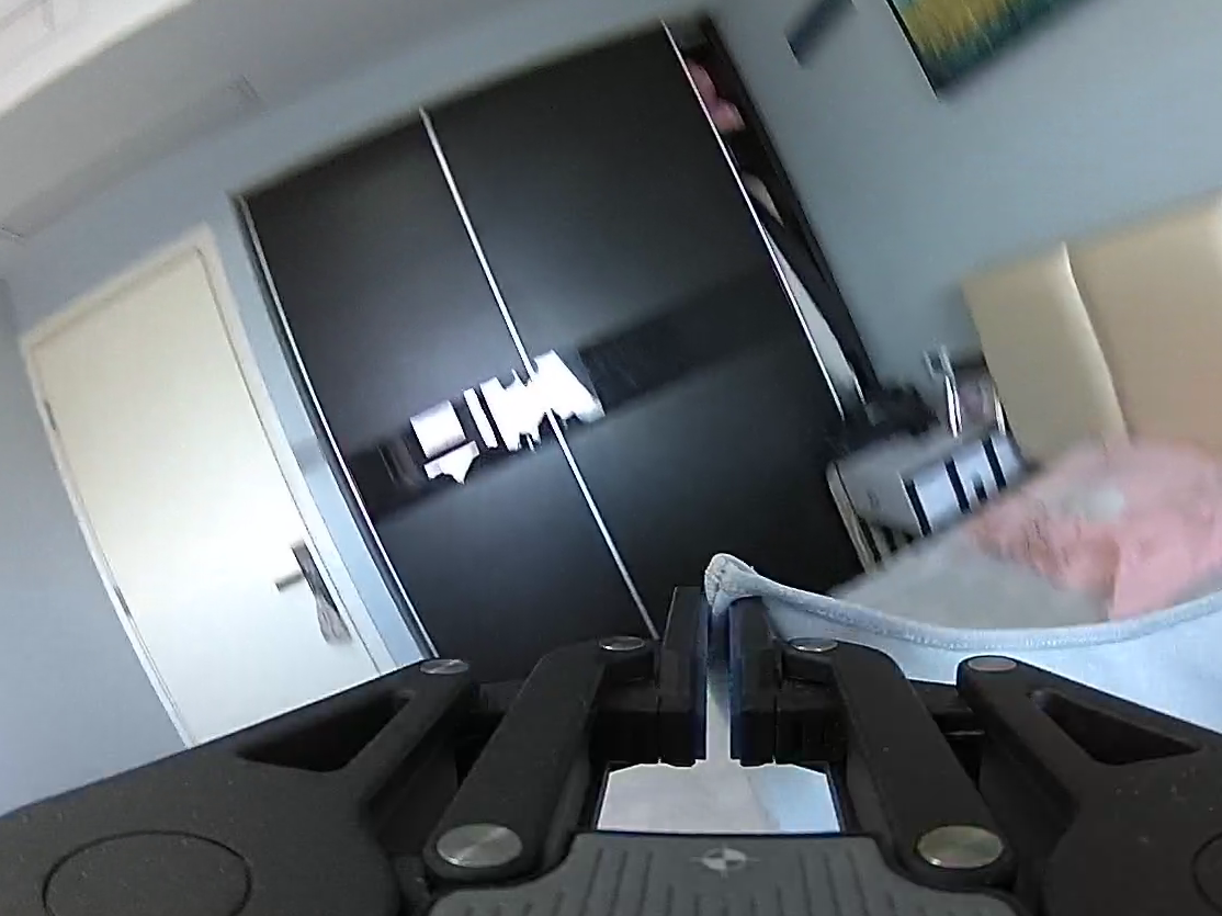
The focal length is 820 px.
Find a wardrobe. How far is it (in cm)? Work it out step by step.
Location: (543, 326)
Endpoints: (340, 467), (783, 283)
Size in pixels = sqrt((783 - 340)**2 + (467 - 283)**2) = 480 px
Actual size ~ 161.2 cm
Depth = focal length * actual size / size in pixels = 820 * 161.2 / 480 = 275.4 cm
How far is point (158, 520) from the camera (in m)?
2.27
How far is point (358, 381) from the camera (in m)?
2.48
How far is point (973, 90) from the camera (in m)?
1.72
